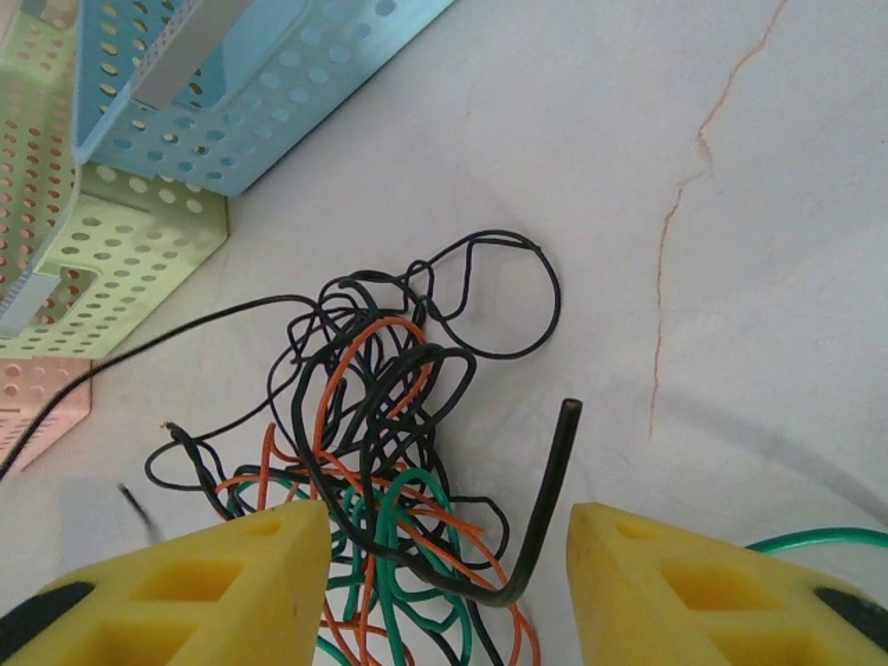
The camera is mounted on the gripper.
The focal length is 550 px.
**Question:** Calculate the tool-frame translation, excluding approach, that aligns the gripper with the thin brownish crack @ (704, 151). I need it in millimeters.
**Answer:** Aligning the claw with the thin brownish crack @ (704, 151) in the gripper's own frame takes 71 millimeters to the right and 49 millimeters up.

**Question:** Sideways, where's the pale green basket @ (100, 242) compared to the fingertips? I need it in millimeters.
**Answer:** The left/right displacement of the pale green basket @ (100, 242) relative to the tool tip is 183 millimeters to the left.

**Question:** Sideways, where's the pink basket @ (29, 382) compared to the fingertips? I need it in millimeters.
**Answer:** The left/right displacement of the pink basket @ (29, 382) relative to the tool tip is 305 millimeters to the left.

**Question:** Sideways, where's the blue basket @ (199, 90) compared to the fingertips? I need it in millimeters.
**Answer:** The left/right displacement of the blue basket @ (199, 90) relative to the tool tip is 152 millimeters to the left.

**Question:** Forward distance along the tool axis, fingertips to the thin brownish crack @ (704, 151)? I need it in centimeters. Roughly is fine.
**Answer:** Measured along the approach axis, the fingertips are short of the thin brownish crack @ (704, 151) by 9 centimeters.

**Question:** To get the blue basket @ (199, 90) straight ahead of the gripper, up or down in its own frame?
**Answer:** In the tool frame, pointing straight at the blue basket @ (199, 90) requires the gripper to move up.

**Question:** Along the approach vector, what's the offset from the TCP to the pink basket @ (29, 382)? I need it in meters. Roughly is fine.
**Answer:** Moving straight along its axis, the tool tip reaches the level of the pink basket @ (29, 382) after 0.27 meters.

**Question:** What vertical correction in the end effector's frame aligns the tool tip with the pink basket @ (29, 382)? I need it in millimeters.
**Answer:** The up/down offset of the pink basket @ (29, 382) from the tool axis, in the gripper's frame, is 138 millimeters down.

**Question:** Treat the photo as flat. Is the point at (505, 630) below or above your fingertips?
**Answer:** In the photo, the point at (505, 630) is below the fingertips.

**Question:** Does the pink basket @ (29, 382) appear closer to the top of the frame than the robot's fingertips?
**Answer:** Yes.

